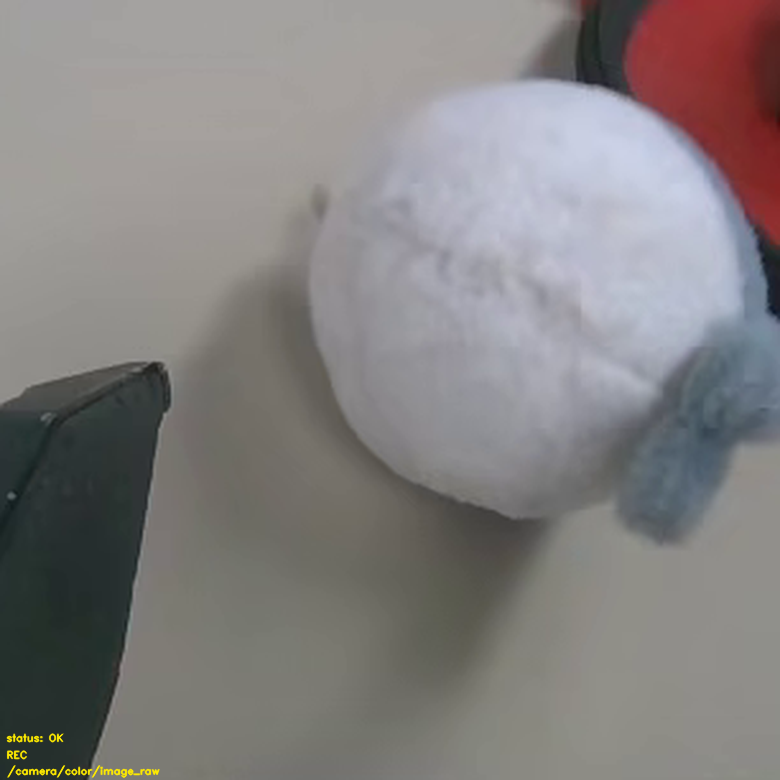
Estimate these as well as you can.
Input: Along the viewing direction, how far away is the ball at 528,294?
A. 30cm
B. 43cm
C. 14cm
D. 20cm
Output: C
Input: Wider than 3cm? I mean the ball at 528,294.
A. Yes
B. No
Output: A
